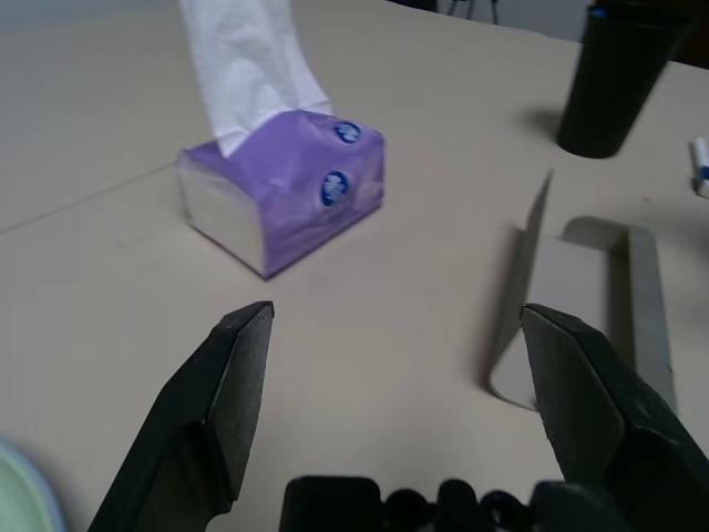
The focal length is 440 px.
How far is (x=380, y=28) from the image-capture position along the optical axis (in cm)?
75.0

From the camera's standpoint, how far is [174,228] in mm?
327

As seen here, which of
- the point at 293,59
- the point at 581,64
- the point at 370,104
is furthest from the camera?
the point at 370,104

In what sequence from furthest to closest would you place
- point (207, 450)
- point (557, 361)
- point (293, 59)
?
point (293, 59) > point (557, 361) > point (207, 450)

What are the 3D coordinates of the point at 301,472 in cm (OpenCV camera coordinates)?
(-2.4, 9.2, 19.6)

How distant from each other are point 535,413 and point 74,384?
241 millimetres

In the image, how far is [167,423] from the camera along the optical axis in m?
0.073

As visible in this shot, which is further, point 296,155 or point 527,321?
point 296,155

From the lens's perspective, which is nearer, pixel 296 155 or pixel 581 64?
pixel 296 155

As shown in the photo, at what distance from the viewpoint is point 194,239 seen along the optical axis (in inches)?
12.51

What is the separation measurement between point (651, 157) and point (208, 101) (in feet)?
1.321

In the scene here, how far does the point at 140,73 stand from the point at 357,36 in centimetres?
34.4

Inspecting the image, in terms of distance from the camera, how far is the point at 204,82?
0.823ft

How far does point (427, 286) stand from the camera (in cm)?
28.4

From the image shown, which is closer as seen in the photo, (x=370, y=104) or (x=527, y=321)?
(x=527, y=321)

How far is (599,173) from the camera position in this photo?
39.0 centimetres

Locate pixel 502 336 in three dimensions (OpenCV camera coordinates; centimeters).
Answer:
(8.5, 3.8, 24.8)

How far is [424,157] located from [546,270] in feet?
0.559

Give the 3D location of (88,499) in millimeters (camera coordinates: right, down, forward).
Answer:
(-116, 100, 187)

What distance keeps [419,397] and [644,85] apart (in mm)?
335

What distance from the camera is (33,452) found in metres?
0.202

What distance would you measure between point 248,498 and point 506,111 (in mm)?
467

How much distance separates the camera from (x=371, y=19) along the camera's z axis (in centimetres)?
79.5
